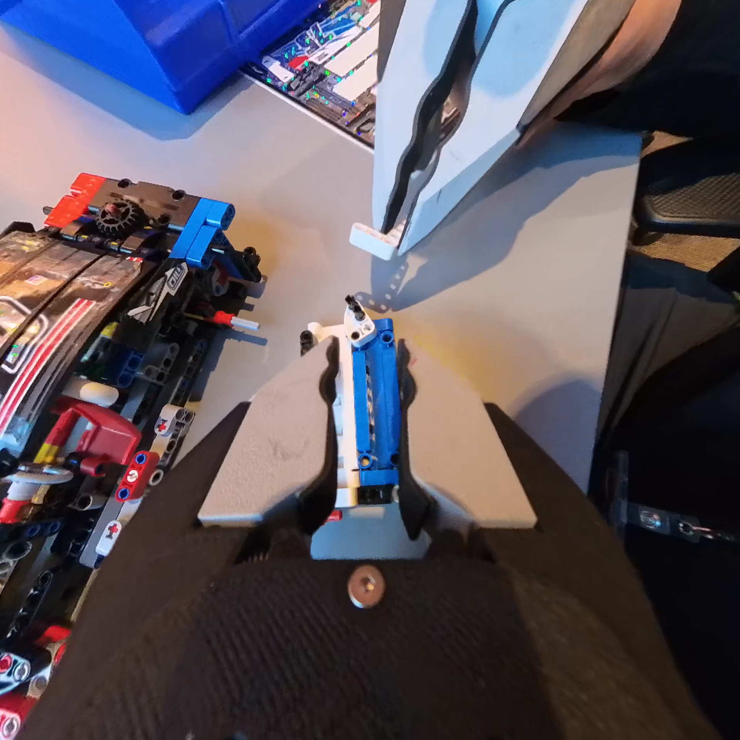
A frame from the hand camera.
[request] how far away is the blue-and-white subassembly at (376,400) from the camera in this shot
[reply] 15.7 cm
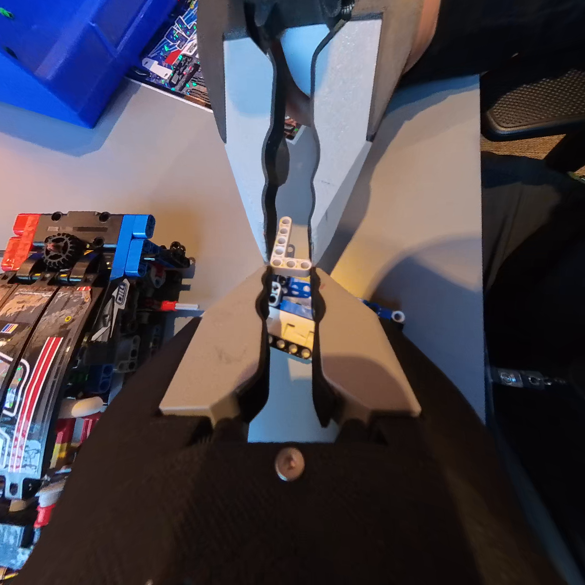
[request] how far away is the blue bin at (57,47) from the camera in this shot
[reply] 18.1 cm
